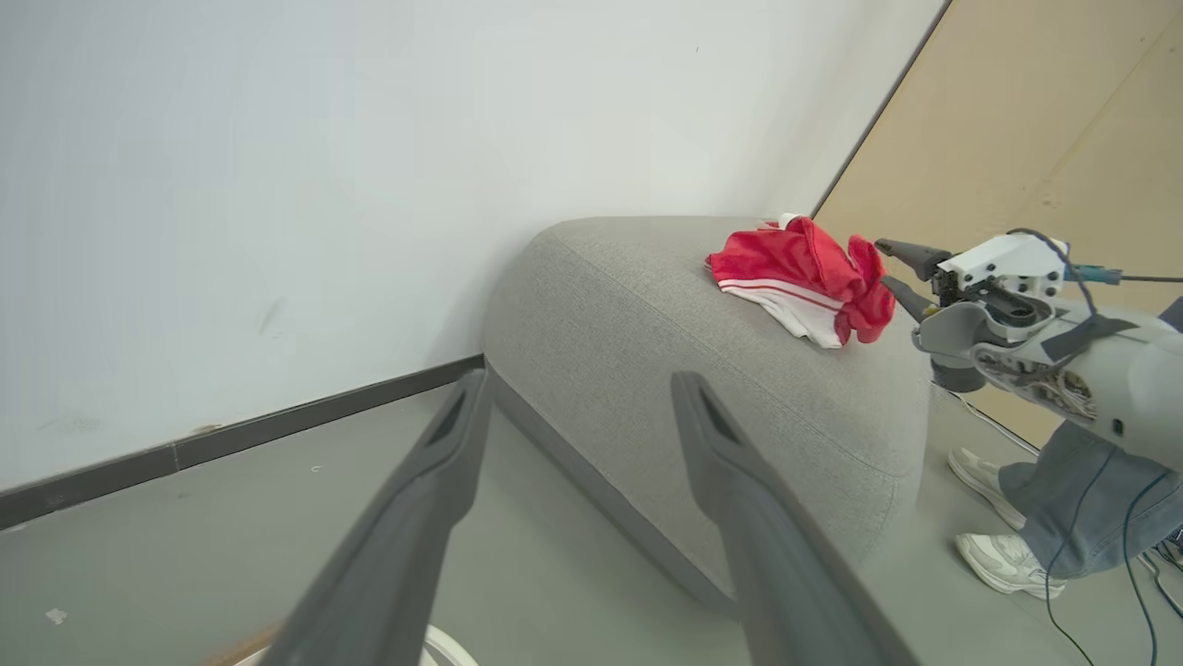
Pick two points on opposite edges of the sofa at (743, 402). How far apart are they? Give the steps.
Actual span ~ 50.1 cm
Edges: (557, 224), (883, 537)
Span in the image = sqrt((883 - 557)**2 + (537 - 224)**2) = 452 px
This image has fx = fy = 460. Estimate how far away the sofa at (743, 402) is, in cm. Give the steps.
Distance = focal length * actual span / span in the image = 460 * 50.1 / 452 = 51.0 cm
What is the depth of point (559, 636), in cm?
50.7
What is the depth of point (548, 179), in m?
0.644
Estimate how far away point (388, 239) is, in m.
0.519
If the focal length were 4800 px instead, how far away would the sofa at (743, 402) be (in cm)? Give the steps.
Distance = focal length * actual span / span in the image = 4800 * 50.1 / 452 = 532.0 cm
